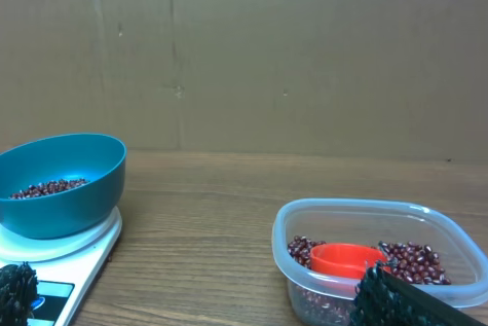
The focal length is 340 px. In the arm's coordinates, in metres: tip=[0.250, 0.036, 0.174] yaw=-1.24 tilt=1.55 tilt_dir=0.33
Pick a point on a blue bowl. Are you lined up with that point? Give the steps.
Blue bowl: at (85, 155)
Spot straight below the gripper: below the image
Offset right in the image ≈ -0.164 m
Offset up in the image ≈ 0.346 m
Image right, in the arm's axes = (cos(yaw), sin(yaw)) = (cos(-1.24), sin(-1.24)) = (0.325, -0.946)
Image up, in the arm's axes = (-sin(yaw), cos(yaw)) = (0.946, 0.325)
Move = offset right * image right + offset up * image up = -0.164 * (0.325, -0.946) + 0.346 * (0.946, 0.325) = (0.274, 0.268) m
New position = tip + move = (0.250, 0.036) + (0.274, 0.268) = (0.524, 0.304) m
Length of the move = sqrt(0.274^2 + 0.268^2) = 0.383 m
Lined up (within 0.02 m)? 0.383 >= 0.02, so no
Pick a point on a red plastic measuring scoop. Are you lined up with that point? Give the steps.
Red plastic measuring scoop: at (339, 259)
Spot straight below the gripper: below the image
Offset right in the image ≈ 0.122 m
Offset up in the image ≈ 0.167 m
Image right, in the arm's axes = (cos(yaw), sin(yaw)) = (cos(-1.24), sin(-1.24)) = (0.325, -0.946)
Image up, in the arm's axes = (-sin(yaw), cos(yaw)) = (0.946, 0.325)
Move = offset right * image right + offset up * image up = 0.122 * (0.325, -0.946) + 0.167 * (0.946, 0.325) = (0.198, -0.061) m
New position = tip + move = (0.250, 0.036) + (0.198, -0.061) = (0.448, -0.025) m
Length of the move = sqrt(0.198^2 + (-0.061)^2) = 0.207 m
Lined up (within 0.02 m)? 0.207 >= 0.02, so no
